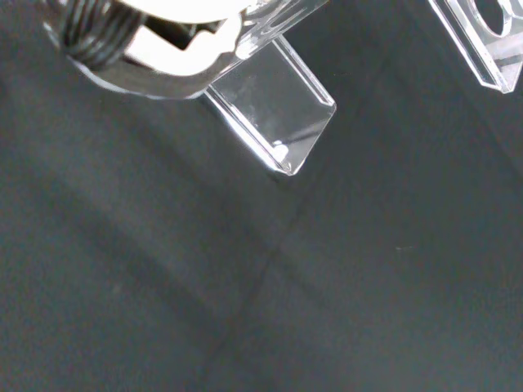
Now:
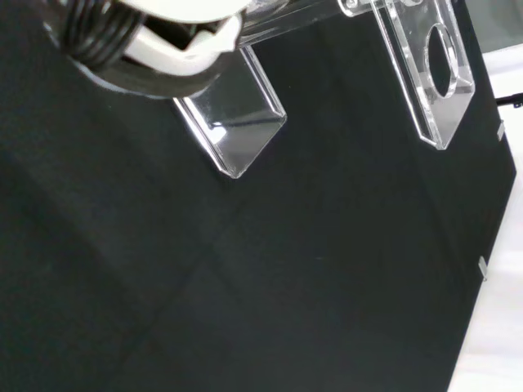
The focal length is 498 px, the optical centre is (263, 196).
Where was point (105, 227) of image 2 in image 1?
[167, 241]
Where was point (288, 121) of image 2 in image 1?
[338, 109]
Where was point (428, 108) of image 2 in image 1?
[484, 50]
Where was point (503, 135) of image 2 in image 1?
out of view
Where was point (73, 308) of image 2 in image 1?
[148, 326]
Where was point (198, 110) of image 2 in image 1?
[242, 112]
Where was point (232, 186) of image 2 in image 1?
[290, 184]
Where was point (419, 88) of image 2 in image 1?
[469, 29]
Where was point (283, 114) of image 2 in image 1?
[331, 103]
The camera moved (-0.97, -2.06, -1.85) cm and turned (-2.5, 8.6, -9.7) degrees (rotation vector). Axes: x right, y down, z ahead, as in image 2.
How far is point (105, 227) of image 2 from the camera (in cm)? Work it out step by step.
In image 1: (167, 241)
Lens distortion: small
Corrected for the turn = (167, 241) rotated by (2.5, -8.6, 9.7) degrees = (82, 197)
Shift in y = 197 - 227 = -30 px
Pixels from centre = 197 - 196 = 1 px
Depth = (focal length * move down - pixels from centre * move ahead) / shift = (498 * (-2.06) - 1 * (-1.85)) / (-30) = (-1025.88 - (-1.85)) / (-30) = -1024.03 / (-30) = 34.1 cm
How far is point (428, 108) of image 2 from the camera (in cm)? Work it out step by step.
In image 1: (484, 50)
Lens distortion: small
Corrected for the turn = (484, 50) rotated by (2.5, -8.6, 9.7) degrees = (424, 67)
Shift in y = 67 - 108 = -41 px
Pixels from centre = 67 - 196 = -129 px
Depth = (focal length * move down - pixels from centre * move ahead) / shift = (498 * (-2.06) - (-129) * (-1.85)) / (-41) = (-1025.88 - 238.65) / (-41) = -1264.53 / (-41) = 30.8 cm
